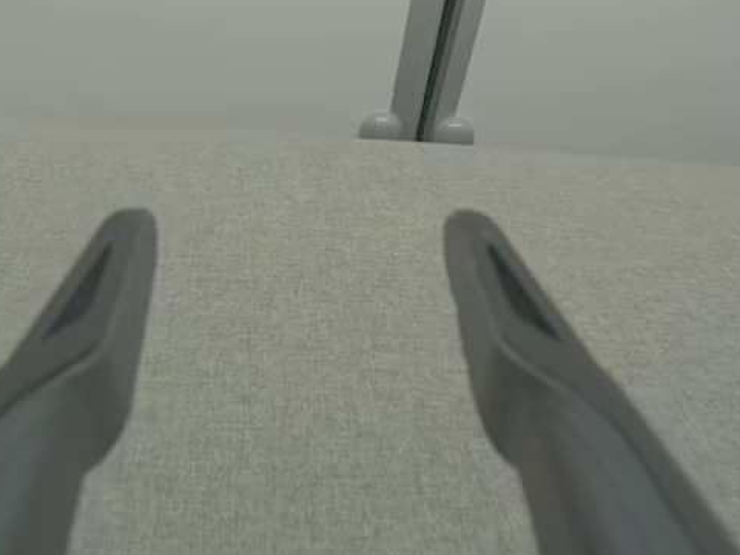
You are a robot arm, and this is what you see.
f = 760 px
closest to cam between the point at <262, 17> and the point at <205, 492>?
The point at <205, 492>.
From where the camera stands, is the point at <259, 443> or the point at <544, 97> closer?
The point at <259, 443>.
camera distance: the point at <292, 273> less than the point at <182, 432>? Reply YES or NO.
NO.
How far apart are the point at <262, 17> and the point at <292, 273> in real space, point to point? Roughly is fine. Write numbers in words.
Four hundred millimetres.
